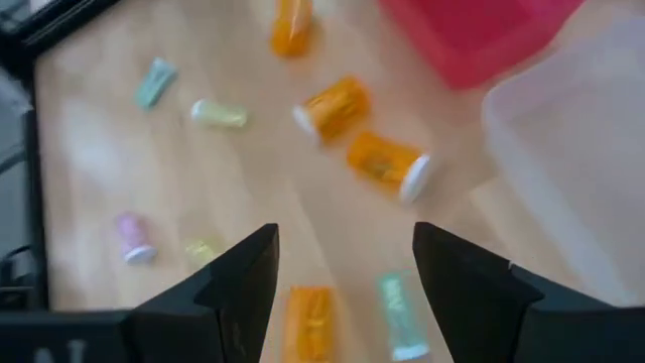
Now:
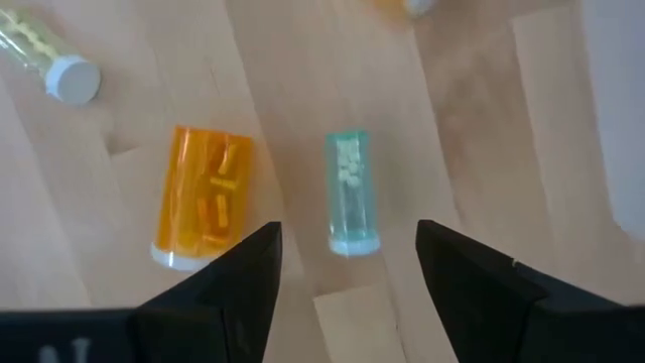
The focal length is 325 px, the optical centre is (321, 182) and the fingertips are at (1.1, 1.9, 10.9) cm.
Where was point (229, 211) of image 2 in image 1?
[321, 341]
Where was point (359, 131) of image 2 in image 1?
[396, 273]
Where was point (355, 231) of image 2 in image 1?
[406, 340]
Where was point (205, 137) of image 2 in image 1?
[302, 293]
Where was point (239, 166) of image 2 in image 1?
[324, 310]
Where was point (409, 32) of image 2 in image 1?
[412, 212]
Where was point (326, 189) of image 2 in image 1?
[382, 317]
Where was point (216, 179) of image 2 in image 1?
[311, 320]
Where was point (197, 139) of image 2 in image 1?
[298, 295]
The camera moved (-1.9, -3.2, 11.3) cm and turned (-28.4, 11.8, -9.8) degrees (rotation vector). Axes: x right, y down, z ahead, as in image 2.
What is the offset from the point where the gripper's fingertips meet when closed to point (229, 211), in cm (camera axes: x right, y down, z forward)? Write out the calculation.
Match in image 1: (321, 341)
Lens distortion: small
With the camera's turn undone = (321, 341) rotated by (28.4, -11.8, 9.8) degrees = (244, 163)
Shift in y = 163 − 211 = -48 px
Pixels from centre = 163 − 182 = -19 px
Depth = (focal length × move down − pixels from centre × move ahead) ÷ shift = (325 × (-3.2) − (-19) × 11.3) ÷ (-48) = (-1040 − (-214.7)) ÷ (-48) = -825.3 ÷ (-48) = 17.2 cm
Right of the camera = (x − centre x) × depth ÷ focal length = (229 − 321) × 17.2 ÷ 325 = -4.9 cm
Down from the camera = (y − centre y) × depth ÷ focal length = (211 − 182) × 17.2 ÷ 325 = 1.5 cm
From the fingertips = (right, down, depth) − fingertips = (-4.9, 1.5, 17.2) − (1.1, 1.9, 10.9) = (-6.0, -0.4, 6.3) cm
Between the fingers? no
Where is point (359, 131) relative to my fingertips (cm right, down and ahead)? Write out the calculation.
Match in image 1: (396, 273)
Lens distortion: small
With the camera's turn undone = (396, 273) rotated by (28.4, -11.8, 9.8) degrees = (324, 114)
Shift in x = 324 − 359 = -35 px
Pixels from centre = 324 − 321 = 3 px
Depth = (focal length × move right − pixels from centre × move ahead) ÷ shift = (325 × (-1.9) − 3 × 11.3) ÷ (-35) = (-617.5 − 33.9) ÷ (-35) = -651.4 ÷ (-35) = 18.6 cm
Right of the camera = (x − centre x) × depth ÷ focal length = (359 − 321) × 18.6 ÷ 325 = 2.2 cm
Down from the camera = (y − centre y) × depth ÷ focal length = (131 − 182) × 18.6 ÷ 325 = -2.9 cm
From the fingertips = (right, down, depth) − fingertips = (2.2, -2.9, 18.6) − (1.1, 1.9, 10.9) = (1.1, -4.8, 7.7) cm
Between the fingers? no
